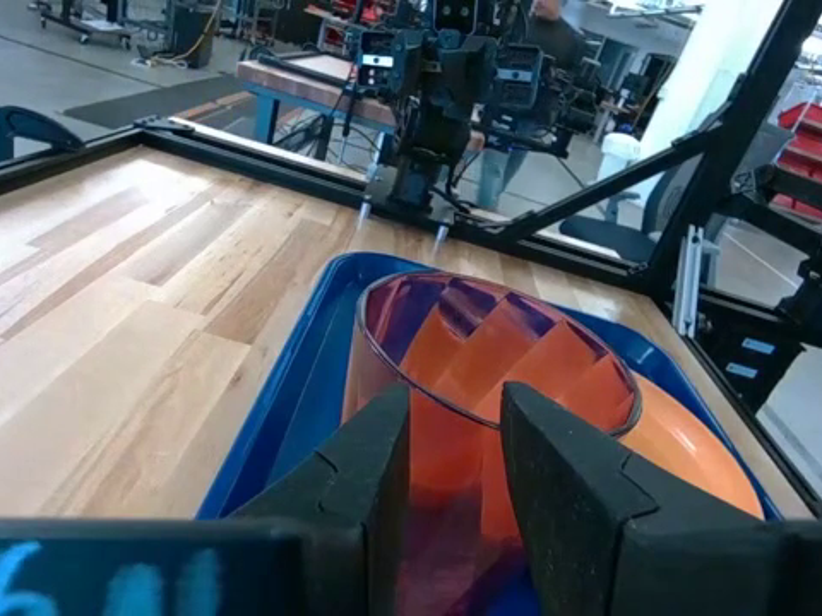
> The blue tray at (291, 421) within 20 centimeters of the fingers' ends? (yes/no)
no
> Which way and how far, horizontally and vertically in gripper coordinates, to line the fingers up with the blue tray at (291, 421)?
left: 8.8 centimeters, down: 13.3 centimeters
